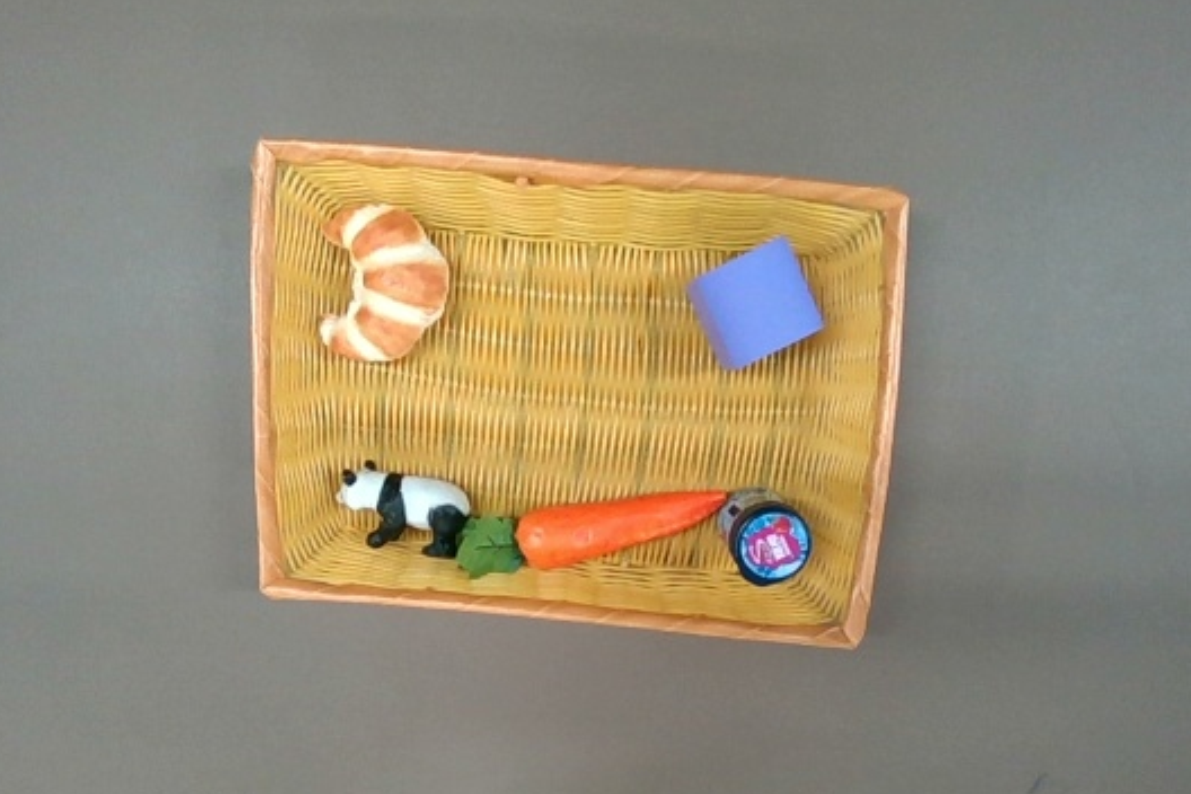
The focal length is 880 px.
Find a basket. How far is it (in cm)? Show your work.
Position in the image: (567, 382)
Opposite edges: (253, 366), (891, 419)
Size in pixels = sqrt((891 - 253)^2 + (419 - 366)^2) = 640 px
Actual size: about 39.6 cm
Depth = focal length * actual size / size in pixels = 880 * 39.6 / 640 = 54.5 cm
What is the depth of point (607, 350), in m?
0.59
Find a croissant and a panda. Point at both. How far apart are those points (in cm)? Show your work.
Croissant: at (400, 271), depth: about 54.3 cm
Panda: at (431, 506), depth: about 58.5 cm
Difference across the image: about 14.5 cm
Depth difference = 58.5 - 54.3 = 4.2 cm
Distance = sqrt(difference across the image^2 + depth difference^2) = sqrt(14.5^2 + 4.2^2) = 15.1 cm
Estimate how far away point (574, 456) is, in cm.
60.7
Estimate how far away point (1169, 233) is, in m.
0.57
